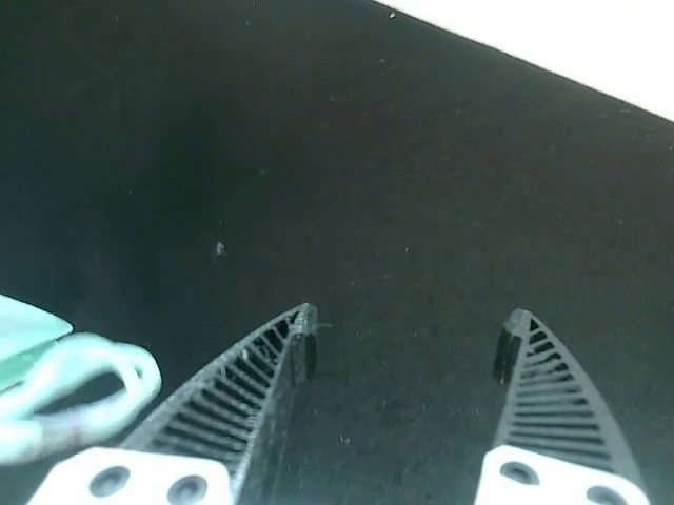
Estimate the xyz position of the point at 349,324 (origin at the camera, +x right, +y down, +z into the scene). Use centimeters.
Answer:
(0.9, 4.8, 29.6)

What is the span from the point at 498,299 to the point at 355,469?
132 mm

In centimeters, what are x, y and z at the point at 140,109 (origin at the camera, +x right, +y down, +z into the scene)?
(-14.1, -10.0, 35.0)

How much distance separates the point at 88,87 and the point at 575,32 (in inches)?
13.99

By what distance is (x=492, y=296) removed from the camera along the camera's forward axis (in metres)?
0.30

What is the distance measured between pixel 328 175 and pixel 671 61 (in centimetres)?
25.2

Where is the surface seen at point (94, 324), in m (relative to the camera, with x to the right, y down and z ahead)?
(-0.150, 0.049, 0.301)

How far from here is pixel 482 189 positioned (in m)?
0.32

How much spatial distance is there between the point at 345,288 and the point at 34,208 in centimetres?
22.1

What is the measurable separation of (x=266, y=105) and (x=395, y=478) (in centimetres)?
25.9

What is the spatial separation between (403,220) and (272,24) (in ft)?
0.62

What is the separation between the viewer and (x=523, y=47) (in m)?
0.35

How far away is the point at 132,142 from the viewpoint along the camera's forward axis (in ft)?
1.12

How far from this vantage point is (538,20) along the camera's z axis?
0.34 meters

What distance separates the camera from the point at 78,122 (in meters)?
0.35

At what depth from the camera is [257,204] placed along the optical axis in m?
0.32

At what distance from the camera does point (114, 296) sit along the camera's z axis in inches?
12.06

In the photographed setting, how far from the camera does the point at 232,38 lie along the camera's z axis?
0.37 meters
